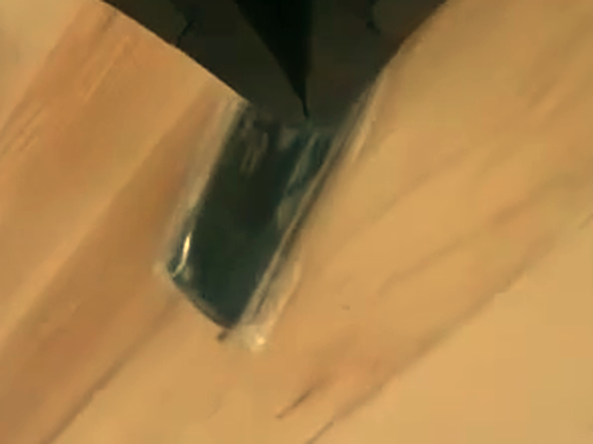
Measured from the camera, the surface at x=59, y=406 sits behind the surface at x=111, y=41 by 34mm.
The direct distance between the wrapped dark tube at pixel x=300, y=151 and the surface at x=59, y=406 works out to 122mm.
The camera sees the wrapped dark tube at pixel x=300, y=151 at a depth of 160mm.
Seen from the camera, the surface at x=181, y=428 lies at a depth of 194mm.
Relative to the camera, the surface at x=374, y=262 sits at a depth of 156mm.
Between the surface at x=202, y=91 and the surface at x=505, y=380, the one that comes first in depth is the surface at x=505, y=380.
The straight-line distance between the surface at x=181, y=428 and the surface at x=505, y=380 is 97mm.
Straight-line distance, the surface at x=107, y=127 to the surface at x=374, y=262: 86mm.
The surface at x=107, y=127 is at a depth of 188mm.
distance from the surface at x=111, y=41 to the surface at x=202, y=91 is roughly 32mm
